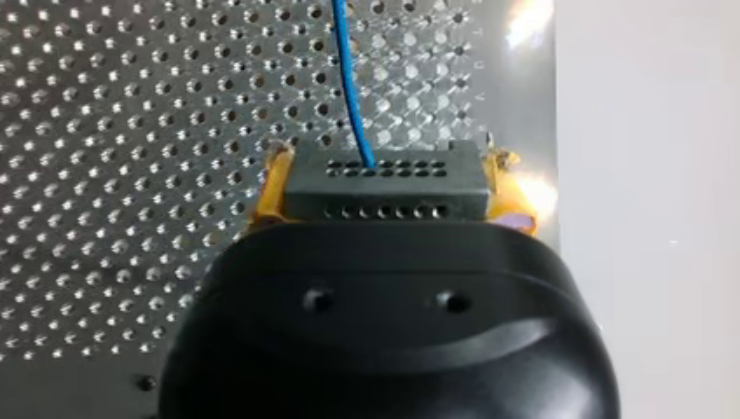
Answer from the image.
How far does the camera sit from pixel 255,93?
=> 13.3 inches
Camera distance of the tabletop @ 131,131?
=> 13.4 inches
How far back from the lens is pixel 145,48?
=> 13.2 inches
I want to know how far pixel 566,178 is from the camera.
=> 14.0 inches
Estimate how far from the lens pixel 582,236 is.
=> 14.3 inches
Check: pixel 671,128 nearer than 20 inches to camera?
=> yep
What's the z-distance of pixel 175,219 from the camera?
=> 13.6 inches
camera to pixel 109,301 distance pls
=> 13.9 inches
